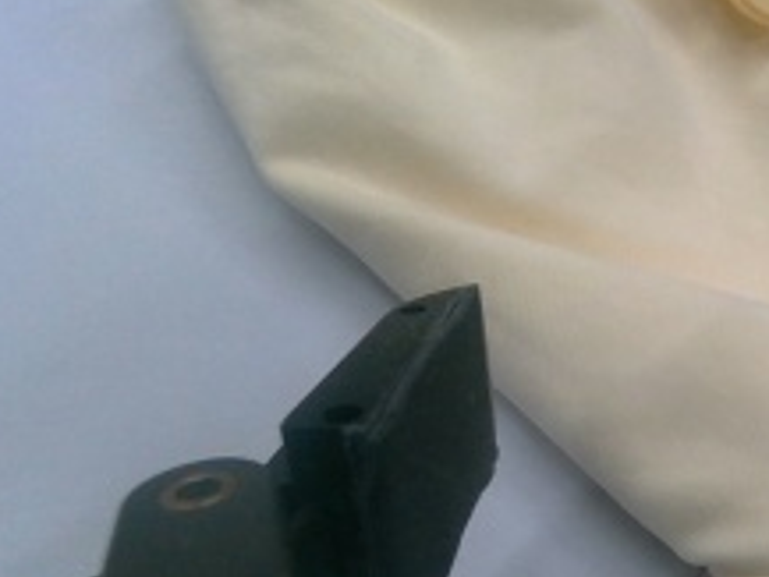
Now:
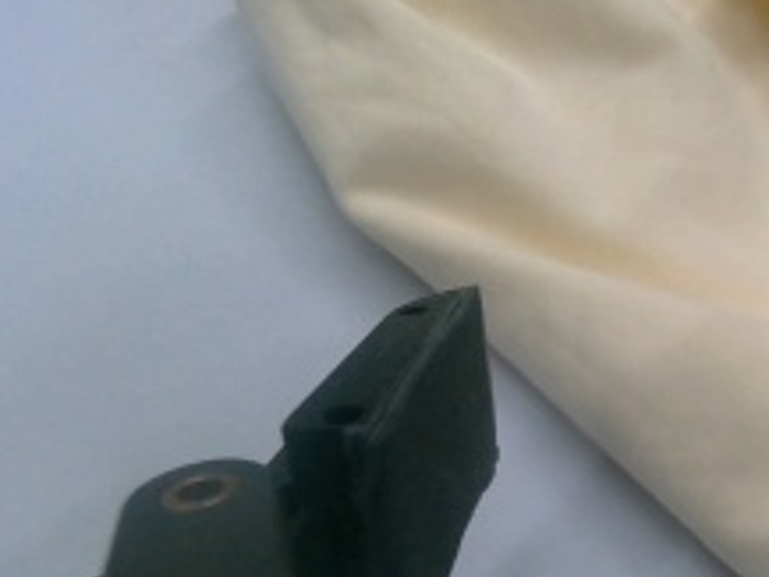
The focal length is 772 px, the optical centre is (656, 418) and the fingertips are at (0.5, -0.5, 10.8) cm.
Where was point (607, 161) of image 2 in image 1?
[529, 126]
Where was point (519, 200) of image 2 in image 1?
[436, 164]
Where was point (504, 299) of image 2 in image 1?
[421, 263]
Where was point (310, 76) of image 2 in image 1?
[227, 43]
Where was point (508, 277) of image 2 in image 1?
[426, 242]
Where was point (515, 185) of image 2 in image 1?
[433, 150]
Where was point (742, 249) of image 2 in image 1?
[670, 213]
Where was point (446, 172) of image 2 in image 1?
[363, 138]
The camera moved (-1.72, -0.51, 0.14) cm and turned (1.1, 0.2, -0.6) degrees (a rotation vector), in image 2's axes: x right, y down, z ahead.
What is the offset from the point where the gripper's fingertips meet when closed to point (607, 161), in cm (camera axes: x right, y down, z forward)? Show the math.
In image 1: (529, 126)
Lens distortion: small
With the camera's turn undone = (529, 126) rotated by (-1.1, -0.2, 0.6) degrees = (530, 141)
Disparity in x = 530 - 607 = -77 px
Pixels from centre = 530 - 656 = -126 px
Depth = (focal length · move right - pixels from centre · move ahead) / disparity = (772 · (-1.72) - (-126) · 0.14) / (-77) = (-1327.84 - (-17.64)) / (-77) = -1310.2 / (-77) = 17.0 cm
Right of the camera = (x - centre x) · depth / focal length = (607 - 656) · 17.0 / 772 = -1.1 cm
Down from the camera = (y - centre y) · depth / focal length = (161 - 418) · 17.0 / 772 = -5.7 cm
Offset = (right, down, depth) - fingertips = (-1.1, -5.7, 17.0) - (0.5, -0.5, 10.8) = (-1.6, -5.2, 6.2) cm
Would the fingertips close on that exact spot? no
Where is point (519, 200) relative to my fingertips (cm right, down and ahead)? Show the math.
In image 1: (436, 164)
Lens distortion: small
With the camera's turn undone = (436, 164) rotated by (-1.1, -0.2, 0.6) degrees = (437, 178)
Disparity in x = 437 - 519 = -82 px
Pixels from centre = 437 - 656 = -219 px
Depth = (focal length · move right - pixels from centre · move ahead) / disparity = (772 · (-1.72) - (-219) · 0.14) / (-82) = (-1327.84 - (-30.66)) / (-82) = -1297.18 / (-82) = 15.8 cm
Right of the camera = (x - centre x) · depth / focal length = (519 - 656) · 15.8 / 772 = -2.8 cm
Down from the camera = (y - centre y) · depth / focal length = (200 - 418) · 15.8 / 772 = -4.5 cm
Offset = (right, down, depth) - fingertips = (-2.8, -4.5, 15.8) - (0.5, -0.5, 10.8) = (-3.3, -4.0, 5.0) cm
Would the fingertips close on that exact spot? no
